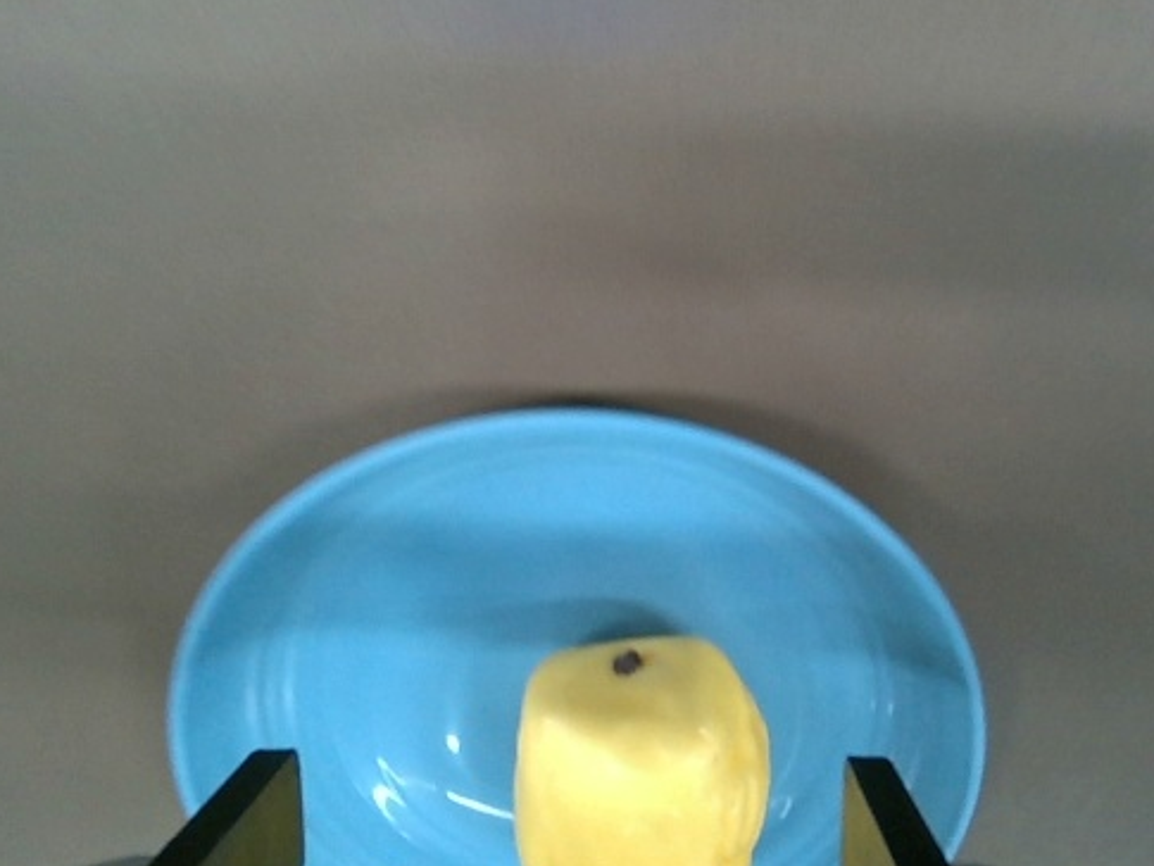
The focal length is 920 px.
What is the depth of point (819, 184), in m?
0.191
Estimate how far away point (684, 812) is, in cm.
19.3
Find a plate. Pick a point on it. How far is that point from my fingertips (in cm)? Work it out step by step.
Where the fingertips would meet: pixel (580, 776), depth ≈ 16.4 cm
Plate: pixel (367, 634), depth ≈ 22.8 cm
Ahead = object depth − fingertip depth = 22.8 − 16.4 = 6.4 cm
Right of the fingertips ≈ -5.7 cm
Down from the fingertips ≈ -1.2 cm
Distance = √(ahead² + right² + down²) = √(6.4² + (-5.7)² + (-1.2)²) = 8.7 cm
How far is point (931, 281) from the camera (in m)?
0.199
